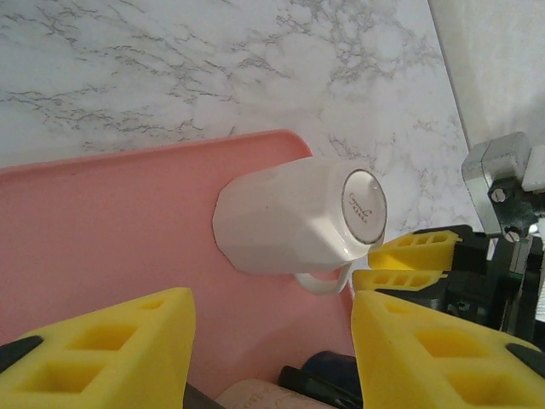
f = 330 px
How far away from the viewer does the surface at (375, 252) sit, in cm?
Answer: 24.2
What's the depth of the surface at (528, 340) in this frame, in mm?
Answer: 144
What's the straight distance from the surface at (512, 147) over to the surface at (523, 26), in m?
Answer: 0.643
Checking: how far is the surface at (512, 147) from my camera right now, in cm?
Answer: 15.0
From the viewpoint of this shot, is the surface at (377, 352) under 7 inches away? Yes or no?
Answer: yes
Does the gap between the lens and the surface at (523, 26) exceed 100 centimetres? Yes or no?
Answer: no
